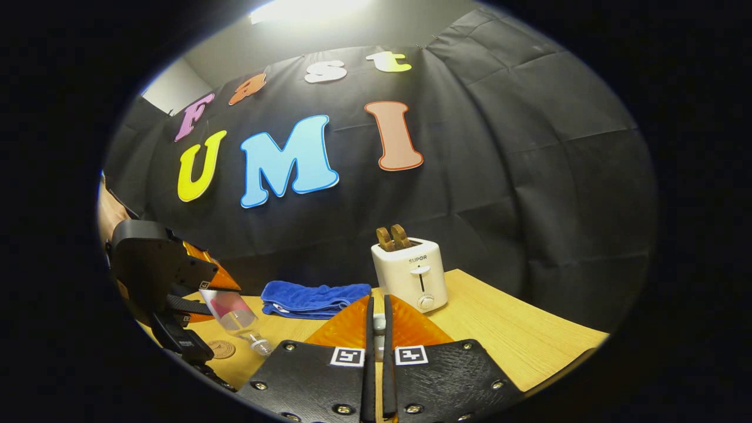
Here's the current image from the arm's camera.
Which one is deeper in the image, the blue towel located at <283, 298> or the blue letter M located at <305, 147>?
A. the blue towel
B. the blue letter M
B.
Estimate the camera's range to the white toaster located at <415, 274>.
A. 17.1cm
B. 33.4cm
B.
